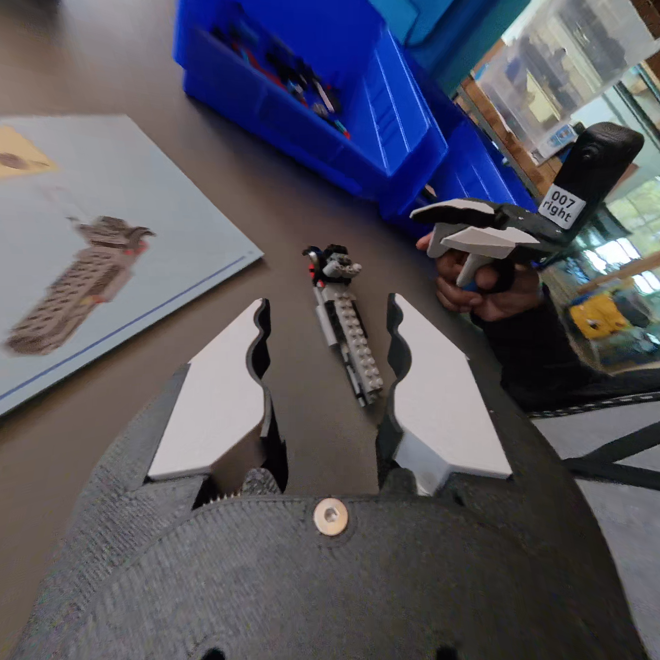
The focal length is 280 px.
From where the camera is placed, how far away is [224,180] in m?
0.219

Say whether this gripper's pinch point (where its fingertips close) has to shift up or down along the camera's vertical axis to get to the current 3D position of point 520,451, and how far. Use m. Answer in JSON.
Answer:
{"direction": "down", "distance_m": 0.045}

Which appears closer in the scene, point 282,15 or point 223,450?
point 223,450

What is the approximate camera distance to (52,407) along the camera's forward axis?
0.357ft

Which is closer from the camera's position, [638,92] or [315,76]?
[315,76]

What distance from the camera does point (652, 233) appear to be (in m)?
4.771

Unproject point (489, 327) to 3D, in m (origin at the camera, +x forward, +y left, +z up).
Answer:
(0.350, -0.202, 0.003)

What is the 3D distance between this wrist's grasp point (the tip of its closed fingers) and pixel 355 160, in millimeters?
198

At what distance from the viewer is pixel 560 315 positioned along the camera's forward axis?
4.611 metres

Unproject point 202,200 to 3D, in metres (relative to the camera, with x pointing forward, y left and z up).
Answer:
(0.196, 0.090, 0.092)

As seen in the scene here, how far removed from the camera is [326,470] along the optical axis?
0.166 m

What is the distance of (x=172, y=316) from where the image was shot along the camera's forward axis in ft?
0.496

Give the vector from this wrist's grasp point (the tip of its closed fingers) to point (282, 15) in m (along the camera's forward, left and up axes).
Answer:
(0.222, 0.064, 0.409)

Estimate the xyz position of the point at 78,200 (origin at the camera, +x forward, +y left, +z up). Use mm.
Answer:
(146, 133, 68)

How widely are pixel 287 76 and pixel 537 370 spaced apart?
0.489 m

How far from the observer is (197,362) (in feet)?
0.300

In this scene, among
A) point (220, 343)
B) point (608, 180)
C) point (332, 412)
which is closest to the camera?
point (220, 343)

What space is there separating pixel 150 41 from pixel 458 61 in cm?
48.0

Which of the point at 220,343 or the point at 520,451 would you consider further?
the point at 220,343

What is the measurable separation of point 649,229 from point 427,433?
7.449m

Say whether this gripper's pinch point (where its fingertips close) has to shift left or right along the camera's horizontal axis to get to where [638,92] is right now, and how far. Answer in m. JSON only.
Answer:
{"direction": "right", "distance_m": 5.029}

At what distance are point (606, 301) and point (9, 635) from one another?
6.019 meters

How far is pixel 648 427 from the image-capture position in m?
0.214

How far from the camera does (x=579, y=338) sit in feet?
15.033

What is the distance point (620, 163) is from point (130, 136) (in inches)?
14.65

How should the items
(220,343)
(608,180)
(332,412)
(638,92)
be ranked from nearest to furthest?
1. (220,343)
2. (332,412)
3. (608,180)
4. (638,92)

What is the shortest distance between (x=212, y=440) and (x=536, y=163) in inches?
67.89
